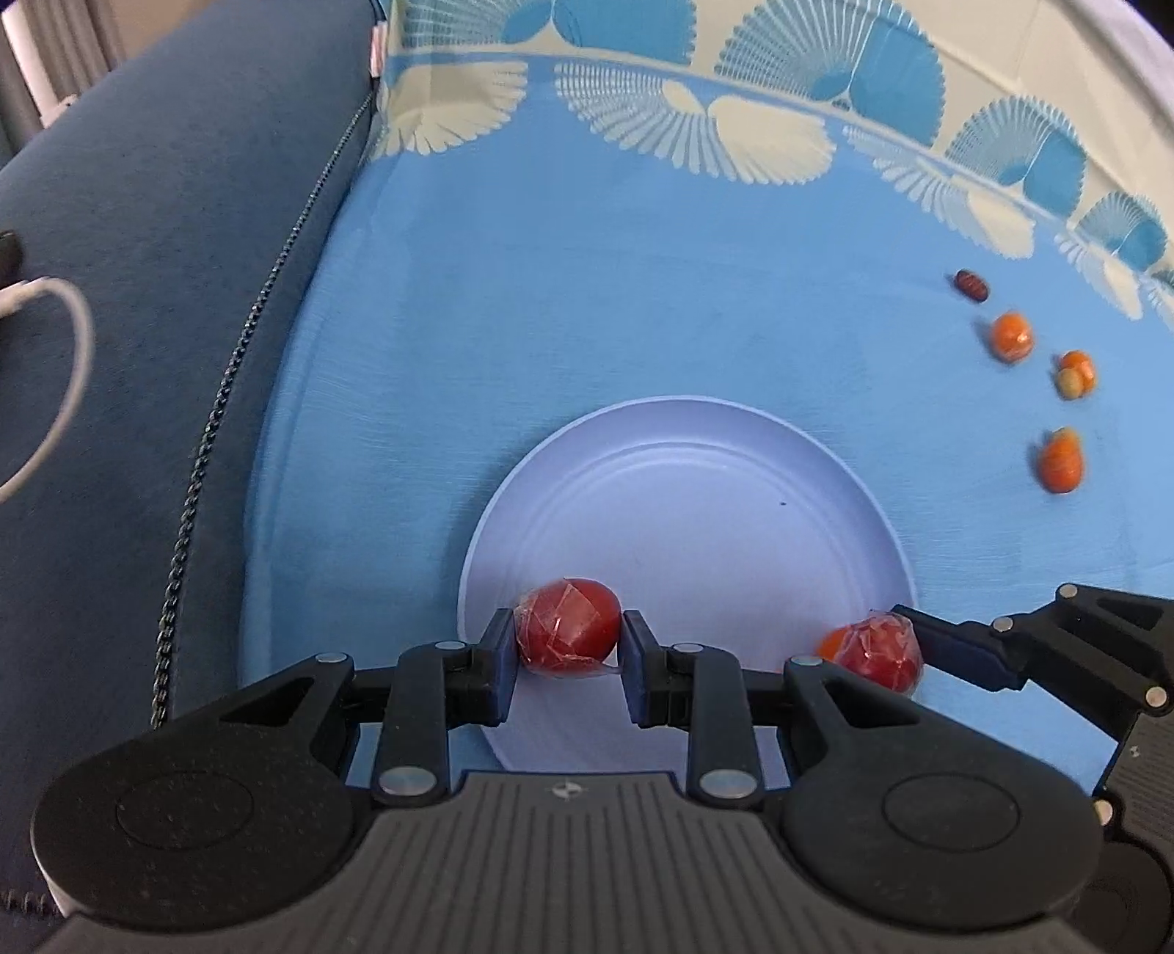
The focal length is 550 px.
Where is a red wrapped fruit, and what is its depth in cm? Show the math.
Position in the image: (568, 626)
Opposite edges: (567, 579), (567, 676)
Span in the image = 676 - 579 = 97 px
Physical span ~ 2.6 cm
Depth = focal length * physical span / span in the image = 550 * 2.6 / 97 = 14.7 cm
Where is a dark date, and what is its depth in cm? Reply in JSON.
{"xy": [971, 285], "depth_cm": 33.9}
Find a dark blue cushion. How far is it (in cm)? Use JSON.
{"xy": [184, 293], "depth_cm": 17.6}
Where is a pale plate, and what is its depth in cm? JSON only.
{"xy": [696, 476], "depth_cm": 24.8}
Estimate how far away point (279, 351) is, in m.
0.253
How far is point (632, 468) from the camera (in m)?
0.246
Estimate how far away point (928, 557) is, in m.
0.247
